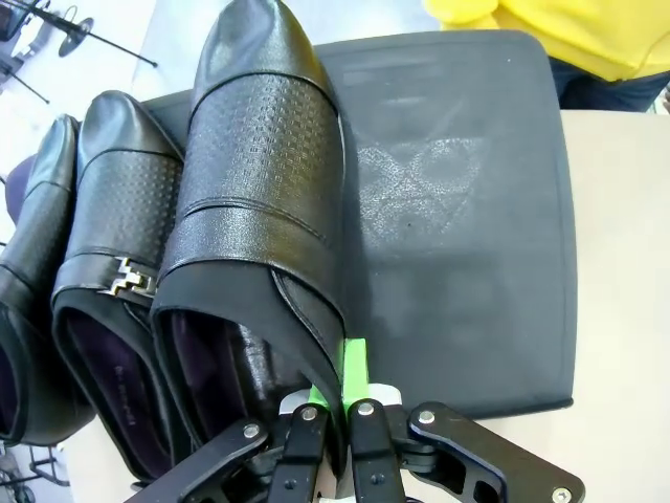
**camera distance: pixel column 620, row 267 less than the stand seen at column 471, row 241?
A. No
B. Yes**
A

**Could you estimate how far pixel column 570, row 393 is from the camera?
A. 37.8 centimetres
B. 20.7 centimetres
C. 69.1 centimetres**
B

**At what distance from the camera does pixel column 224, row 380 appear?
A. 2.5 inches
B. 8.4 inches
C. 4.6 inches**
C

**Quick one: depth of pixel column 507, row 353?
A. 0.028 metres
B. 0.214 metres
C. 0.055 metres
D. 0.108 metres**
B

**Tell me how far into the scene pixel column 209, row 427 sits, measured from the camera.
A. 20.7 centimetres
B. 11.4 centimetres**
B

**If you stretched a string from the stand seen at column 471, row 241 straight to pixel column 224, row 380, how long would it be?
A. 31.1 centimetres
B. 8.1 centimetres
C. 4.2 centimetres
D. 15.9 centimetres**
D

